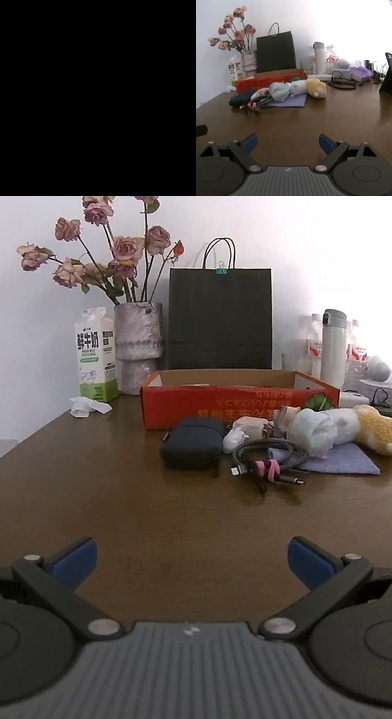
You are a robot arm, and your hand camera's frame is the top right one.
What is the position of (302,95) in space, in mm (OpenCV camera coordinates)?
(31, -8, 391)

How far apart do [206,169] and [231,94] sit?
0.594 meters

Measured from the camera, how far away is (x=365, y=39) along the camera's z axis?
0.662 m

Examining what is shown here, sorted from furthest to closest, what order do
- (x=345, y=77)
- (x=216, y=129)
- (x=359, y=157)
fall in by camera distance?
(x=345, y=77) > (x=216, y=129) > (x=359, y=157)

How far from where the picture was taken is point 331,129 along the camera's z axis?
21.3cm

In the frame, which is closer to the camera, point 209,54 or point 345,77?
point 345,77

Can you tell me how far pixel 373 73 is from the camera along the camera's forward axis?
679mm

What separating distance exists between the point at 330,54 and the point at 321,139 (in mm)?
734

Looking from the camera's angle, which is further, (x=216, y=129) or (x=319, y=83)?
(x=319, y=83)

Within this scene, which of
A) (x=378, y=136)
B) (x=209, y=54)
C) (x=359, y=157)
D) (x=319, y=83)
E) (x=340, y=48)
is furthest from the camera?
(x=209, y=54)

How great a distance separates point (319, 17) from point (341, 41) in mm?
244

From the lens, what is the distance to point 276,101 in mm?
358

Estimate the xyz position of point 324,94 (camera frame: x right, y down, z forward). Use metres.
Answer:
(0.099, -0.013, 0.351)

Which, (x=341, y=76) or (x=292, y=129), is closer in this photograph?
(x=292, y=129)

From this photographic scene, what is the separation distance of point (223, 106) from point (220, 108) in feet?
0.062

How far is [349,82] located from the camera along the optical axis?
533 millimetres

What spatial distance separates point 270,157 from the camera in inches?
6.24

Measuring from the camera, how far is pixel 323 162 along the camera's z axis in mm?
59

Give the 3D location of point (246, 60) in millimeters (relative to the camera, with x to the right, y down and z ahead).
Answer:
(-333, -270, 715)

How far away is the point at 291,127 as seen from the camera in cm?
23.3

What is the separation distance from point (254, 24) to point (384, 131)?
0.998 m

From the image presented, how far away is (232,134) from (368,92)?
0.503m

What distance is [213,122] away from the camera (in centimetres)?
27.6
